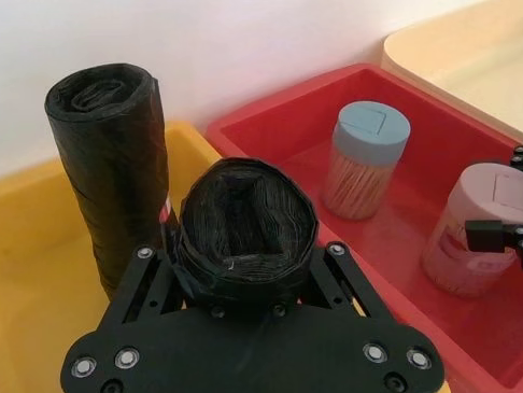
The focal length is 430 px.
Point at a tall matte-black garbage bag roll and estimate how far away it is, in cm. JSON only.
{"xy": [103, 110], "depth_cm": 17.4}
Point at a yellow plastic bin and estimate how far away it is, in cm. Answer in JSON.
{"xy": [20, 293], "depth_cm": 27.7}
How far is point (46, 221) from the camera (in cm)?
28.7
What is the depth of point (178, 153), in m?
0.32
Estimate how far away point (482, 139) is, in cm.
31.6
